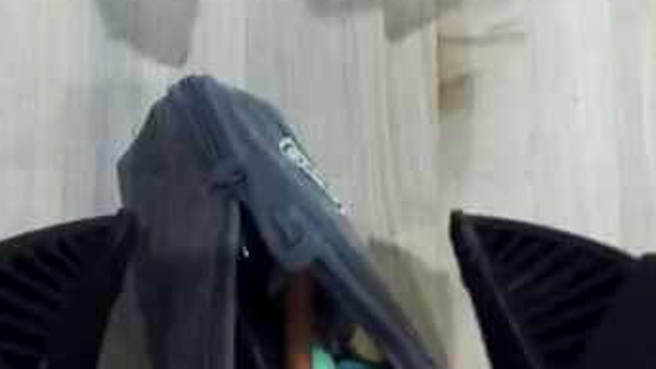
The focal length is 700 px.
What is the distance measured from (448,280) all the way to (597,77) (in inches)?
4.99

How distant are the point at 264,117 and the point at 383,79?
7.8 centimetres

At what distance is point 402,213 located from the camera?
0.33 metres

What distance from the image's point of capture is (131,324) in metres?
0.30

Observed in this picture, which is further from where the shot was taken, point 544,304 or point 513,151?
point 513,151

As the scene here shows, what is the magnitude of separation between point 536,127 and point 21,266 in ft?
0.82

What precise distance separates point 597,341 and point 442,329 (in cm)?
18.0

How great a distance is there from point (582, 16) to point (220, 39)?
0.18m

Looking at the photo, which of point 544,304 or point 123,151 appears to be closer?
point 544,304

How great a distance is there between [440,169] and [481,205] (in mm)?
26

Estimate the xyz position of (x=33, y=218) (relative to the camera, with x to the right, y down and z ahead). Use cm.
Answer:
(-12.5, 1.5, 29.1)

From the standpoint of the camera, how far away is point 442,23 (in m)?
0.34

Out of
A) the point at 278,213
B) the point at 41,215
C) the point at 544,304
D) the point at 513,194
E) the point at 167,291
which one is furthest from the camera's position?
the point at 513,194

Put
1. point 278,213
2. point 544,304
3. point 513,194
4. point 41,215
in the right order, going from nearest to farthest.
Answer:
1. point 544,304
2. point 278,213
3. point 41,215
4. point 513,194

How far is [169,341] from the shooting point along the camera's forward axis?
250 mm

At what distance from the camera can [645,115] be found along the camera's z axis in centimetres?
35.6

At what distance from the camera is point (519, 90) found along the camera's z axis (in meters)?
0.34

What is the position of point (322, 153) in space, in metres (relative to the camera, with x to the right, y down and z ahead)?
(-0.003, -0.014, 0.320)

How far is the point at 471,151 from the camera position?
1.101ft

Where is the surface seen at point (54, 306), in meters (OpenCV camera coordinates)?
(-0.066, 0.029, 0.165)

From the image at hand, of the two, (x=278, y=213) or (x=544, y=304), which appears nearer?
(x=544, y=304)

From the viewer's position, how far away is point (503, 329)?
16.6cm

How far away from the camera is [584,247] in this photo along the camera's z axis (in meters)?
0.17
